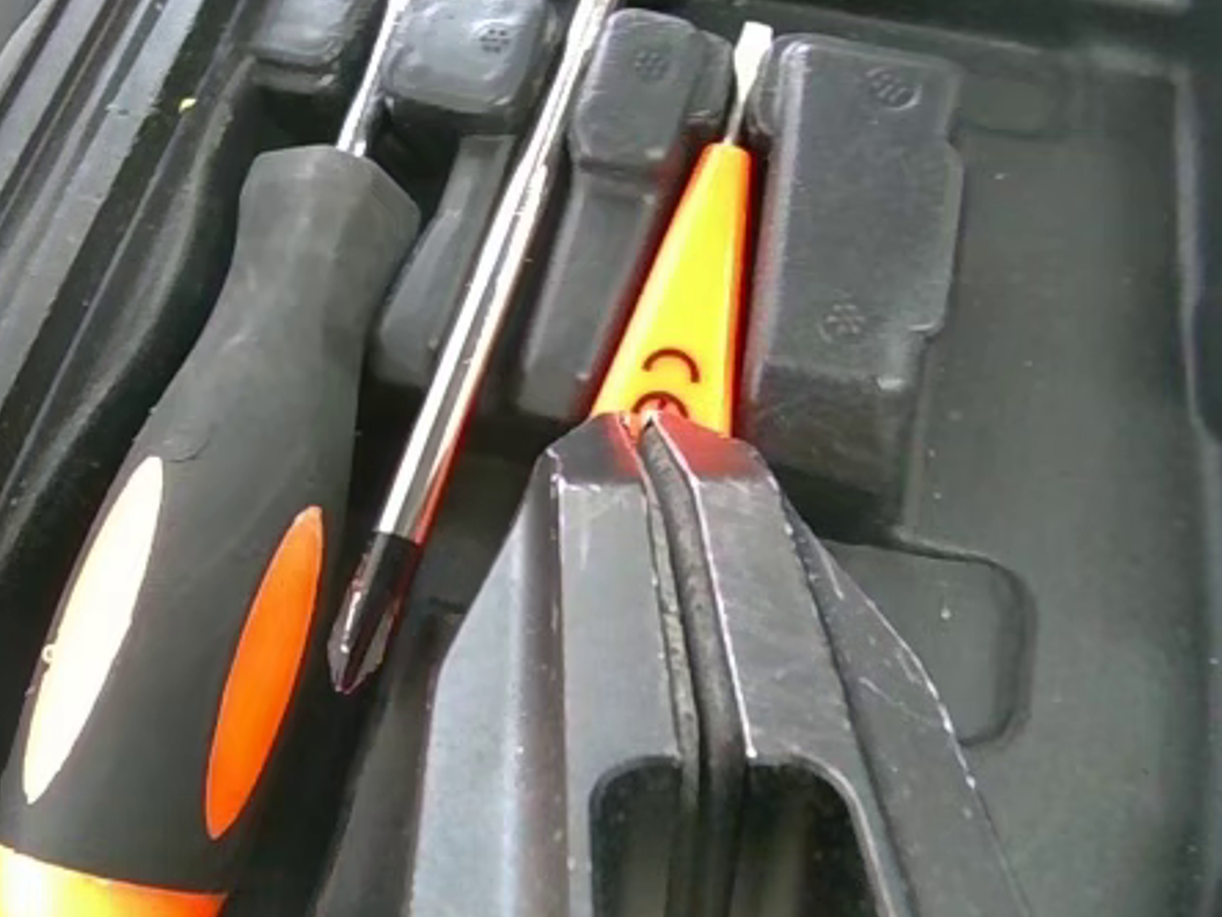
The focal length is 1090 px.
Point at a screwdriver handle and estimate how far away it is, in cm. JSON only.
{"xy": [183, 634], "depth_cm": 9.9}
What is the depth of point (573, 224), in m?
0.120
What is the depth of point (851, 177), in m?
0.115
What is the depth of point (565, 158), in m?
0.123
